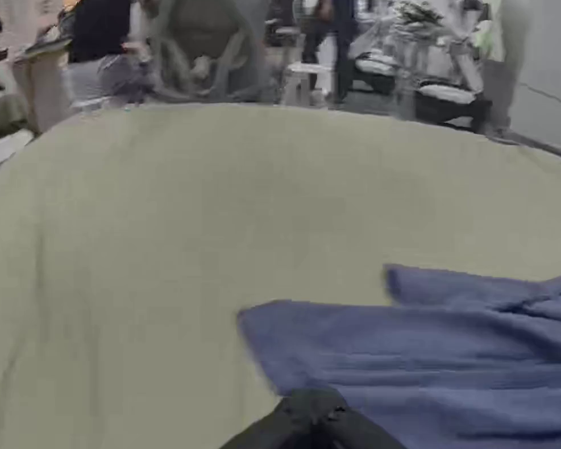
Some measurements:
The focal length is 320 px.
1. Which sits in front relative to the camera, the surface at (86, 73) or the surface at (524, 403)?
surface at (524, 403)
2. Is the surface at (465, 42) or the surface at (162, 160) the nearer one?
surface at (162, 160)
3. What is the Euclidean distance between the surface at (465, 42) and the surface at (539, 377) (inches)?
116.3
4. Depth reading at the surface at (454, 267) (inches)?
15.3
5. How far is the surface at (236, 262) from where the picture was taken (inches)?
15.3
